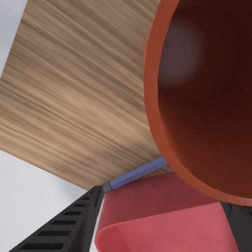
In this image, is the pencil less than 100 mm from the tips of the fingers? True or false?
true
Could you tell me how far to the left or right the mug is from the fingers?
About 49 mm to the right, I think.
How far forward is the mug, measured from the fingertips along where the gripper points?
20 mm more.
